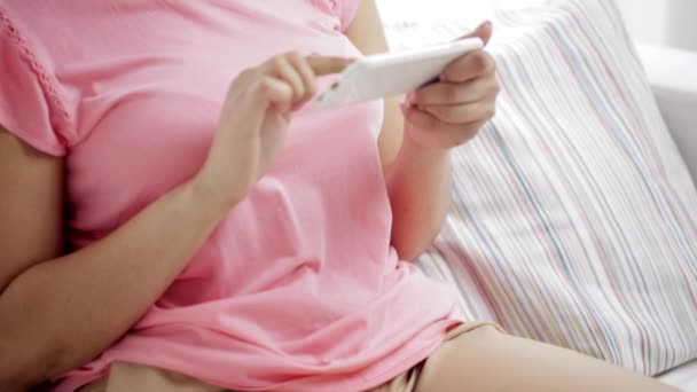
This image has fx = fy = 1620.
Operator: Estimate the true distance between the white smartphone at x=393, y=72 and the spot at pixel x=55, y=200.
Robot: 0.32 m
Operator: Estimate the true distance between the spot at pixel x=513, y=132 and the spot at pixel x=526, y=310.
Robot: 0.20 m
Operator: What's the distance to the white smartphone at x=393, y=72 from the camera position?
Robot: 1.24 m
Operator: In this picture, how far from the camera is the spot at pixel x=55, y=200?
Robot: 1.36 m
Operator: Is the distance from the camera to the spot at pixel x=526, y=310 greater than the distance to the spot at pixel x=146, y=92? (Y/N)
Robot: Y
